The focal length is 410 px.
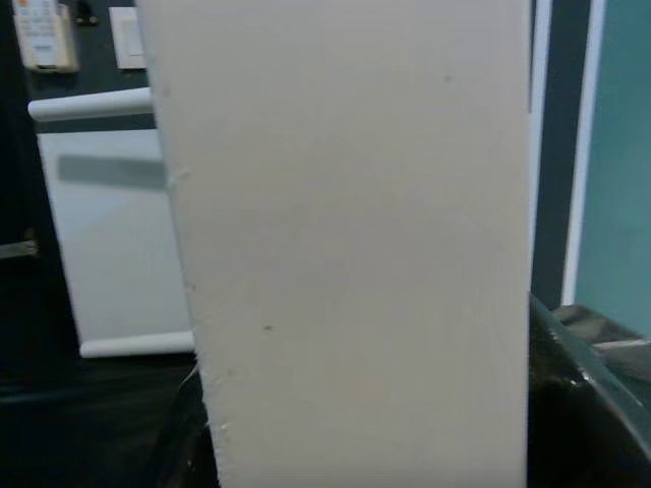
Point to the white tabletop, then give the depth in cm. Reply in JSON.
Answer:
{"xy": [346, 255], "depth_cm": 5.5}

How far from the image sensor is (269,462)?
0.193 ft

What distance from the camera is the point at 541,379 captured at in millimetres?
61

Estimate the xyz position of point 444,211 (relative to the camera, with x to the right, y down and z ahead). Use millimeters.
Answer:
(15, -3, 54)

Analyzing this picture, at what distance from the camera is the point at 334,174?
2.10 inches

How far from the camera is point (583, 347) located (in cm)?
6.4

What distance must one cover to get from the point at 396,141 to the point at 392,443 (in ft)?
0.14

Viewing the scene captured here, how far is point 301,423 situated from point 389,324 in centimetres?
1.9

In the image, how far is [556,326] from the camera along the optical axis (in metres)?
0.07

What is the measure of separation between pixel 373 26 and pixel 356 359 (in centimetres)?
4.3

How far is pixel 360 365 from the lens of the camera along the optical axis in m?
0.06

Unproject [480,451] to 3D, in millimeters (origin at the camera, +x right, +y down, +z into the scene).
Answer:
(22, 30, 58)

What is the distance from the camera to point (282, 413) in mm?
58

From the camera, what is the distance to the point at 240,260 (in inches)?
2.18

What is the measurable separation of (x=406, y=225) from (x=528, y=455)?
0.04 meters
